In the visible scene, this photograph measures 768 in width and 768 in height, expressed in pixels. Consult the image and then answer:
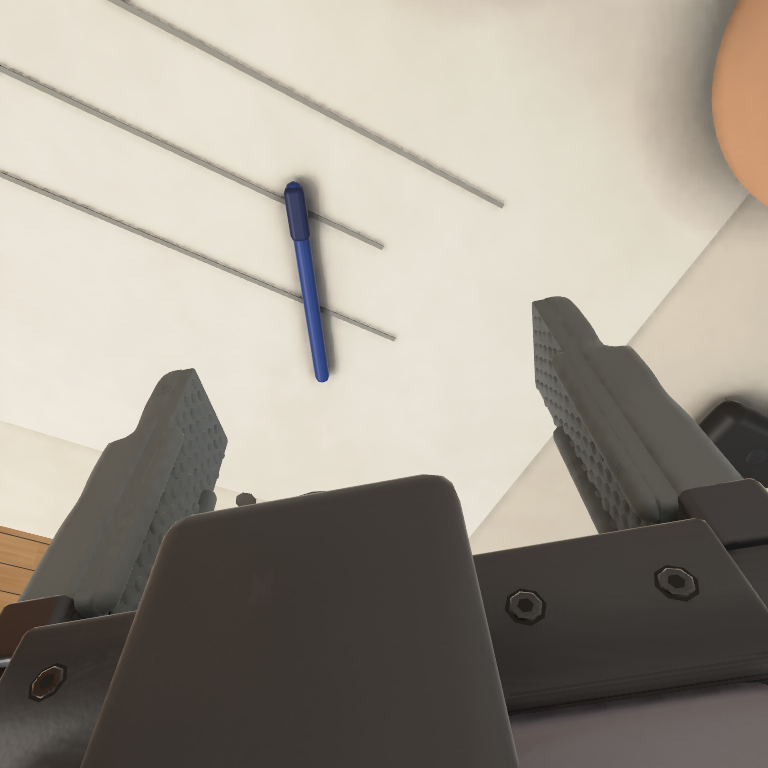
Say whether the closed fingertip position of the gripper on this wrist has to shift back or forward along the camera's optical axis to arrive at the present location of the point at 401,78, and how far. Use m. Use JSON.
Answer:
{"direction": "forward", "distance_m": 0.162}

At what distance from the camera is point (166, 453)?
4.87 inches

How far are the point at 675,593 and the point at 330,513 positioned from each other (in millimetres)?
42

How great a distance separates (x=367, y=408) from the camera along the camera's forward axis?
17.61 inches

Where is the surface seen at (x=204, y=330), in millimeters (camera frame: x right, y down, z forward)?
(-133, -40, 401)

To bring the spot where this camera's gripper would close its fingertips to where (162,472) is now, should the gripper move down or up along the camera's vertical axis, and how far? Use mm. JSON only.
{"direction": "down", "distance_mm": 22}

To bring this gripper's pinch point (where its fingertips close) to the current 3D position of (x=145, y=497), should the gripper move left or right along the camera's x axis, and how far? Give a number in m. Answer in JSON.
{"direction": "left", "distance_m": 0.045}

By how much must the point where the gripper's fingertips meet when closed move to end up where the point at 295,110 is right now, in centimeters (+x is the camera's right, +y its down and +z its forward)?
(-4.9, -16.2, 16.8)

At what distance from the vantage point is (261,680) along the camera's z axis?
0.135 feet

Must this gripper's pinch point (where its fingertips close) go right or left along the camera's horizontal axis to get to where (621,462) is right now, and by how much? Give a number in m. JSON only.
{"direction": "right", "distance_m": 0.046}

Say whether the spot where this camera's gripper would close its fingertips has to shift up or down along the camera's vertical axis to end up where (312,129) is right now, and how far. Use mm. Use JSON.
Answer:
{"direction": "up", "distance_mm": 153}

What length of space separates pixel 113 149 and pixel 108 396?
188 millimetres

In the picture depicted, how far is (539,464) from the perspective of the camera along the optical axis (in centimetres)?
49.8

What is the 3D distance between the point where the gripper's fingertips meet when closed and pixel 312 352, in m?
0.25

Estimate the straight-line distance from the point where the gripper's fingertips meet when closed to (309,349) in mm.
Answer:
263

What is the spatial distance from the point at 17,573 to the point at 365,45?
1816 millimetres

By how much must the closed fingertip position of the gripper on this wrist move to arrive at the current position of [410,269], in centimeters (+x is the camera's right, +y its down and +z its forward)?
(2.3, -7.9, 22.6)

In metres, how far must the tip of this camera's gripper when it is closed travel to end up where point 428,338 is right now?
0.26

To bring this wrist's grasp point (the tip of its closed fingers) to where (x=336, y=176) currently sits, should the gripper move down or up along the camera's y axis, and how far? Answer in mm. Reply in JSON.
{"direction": "up", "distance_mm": 131}

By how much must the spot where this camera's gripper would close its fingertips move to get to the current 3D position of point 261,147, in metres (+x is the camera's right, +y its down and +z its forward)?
(-0.072, -0.144, 0.178)
